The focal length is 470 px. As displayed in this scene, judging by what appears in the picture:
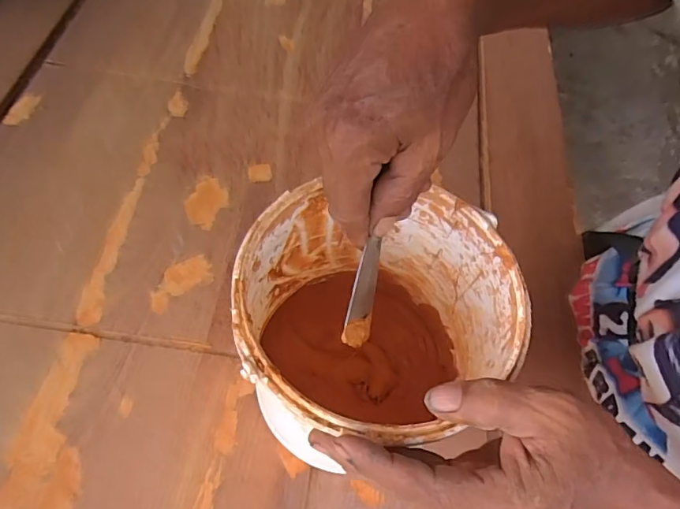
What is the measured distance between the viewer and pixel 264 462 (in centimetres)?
40.7

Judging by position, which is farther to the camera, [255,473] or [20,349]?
[20,349]

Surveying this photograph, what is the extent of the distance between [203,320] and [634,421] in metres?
0.386

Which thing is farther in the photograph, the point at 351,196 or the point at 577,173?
the point at 577,173

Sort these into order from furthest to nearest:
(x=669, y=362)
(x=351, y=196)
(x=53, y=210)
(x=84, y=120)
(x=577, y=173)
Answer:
1. (x=577, y=173)
2. (x=84, y=120)
3. (x=53, y=210)
4. (x=669, y=362)
5. (x=351, y=196)

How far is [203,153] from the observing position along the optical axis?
579mm

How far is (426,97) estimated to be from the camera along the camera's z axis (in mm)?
230

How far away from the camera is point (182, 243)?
0.515 meters

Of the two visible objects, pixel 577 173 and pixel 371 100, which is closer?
pixel 371 100

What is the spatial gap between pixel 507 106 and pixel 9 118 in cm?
63.7

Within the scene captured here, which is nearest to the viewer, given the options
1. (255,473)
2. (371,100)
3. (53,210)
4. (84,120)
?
(371,100)

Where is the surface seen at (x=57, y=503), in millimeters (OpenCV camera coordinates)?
(-228, 202, 384)

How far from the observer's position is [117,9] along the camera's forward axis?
2.297ft

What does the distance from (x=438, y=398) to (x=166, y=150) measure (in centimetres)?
46.6

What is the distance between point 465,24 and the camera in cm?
22.4

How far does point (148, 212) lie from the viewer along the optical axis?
0.531 meters

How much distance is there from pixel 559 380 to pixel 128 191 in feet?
1.632

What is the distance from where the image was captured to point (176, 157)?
0.574 metres

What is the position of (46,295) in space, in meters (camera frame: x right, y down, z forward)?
(-0.293, 0.040, 0.472)

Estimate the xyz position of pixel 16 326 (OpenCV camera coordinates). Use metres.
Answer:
(-0.310, 0.069, 0.454)

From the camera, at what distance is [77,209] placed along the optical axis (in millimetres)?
522

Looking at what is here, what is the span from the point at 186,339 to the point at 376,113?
1.051 ft

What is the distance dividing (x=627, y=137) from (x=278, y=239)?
1.765 meters
